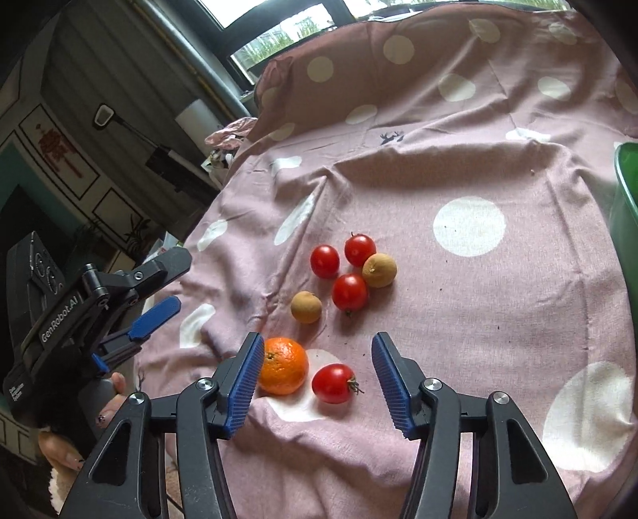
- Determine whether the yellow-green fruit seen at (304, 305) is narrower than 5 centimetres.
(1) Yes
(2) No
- 1
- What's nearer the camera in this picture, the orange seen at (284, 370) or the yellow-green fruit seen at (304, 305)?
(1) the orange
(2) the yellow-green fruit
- 1
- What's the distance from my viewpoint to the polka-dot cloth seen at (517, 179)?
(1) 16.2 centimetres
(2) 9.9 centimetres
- 1
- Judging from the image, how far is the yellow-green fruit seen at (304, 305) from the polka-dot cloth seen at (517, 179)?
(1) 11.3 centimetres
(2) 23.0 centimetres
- 2
